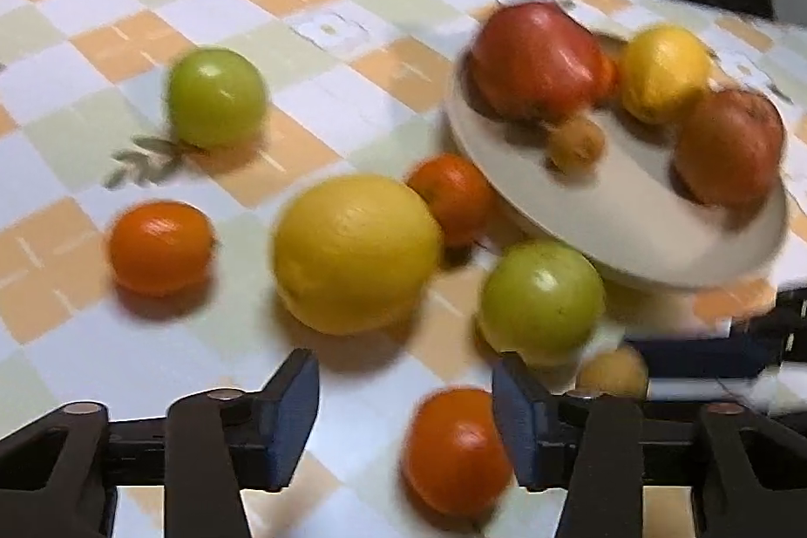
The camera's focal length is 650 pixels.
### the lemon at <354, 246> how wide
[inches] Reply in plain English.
About 2.3 inches across.

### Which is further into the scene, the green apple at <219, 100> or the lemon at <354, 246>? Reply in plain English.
The green apple is deeper.

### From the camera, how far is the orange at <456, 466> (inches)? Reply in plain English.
Estimated at 7.2 inches.

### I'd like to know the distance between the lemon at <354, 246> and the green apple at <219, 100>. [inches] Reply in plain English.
4.0 inches

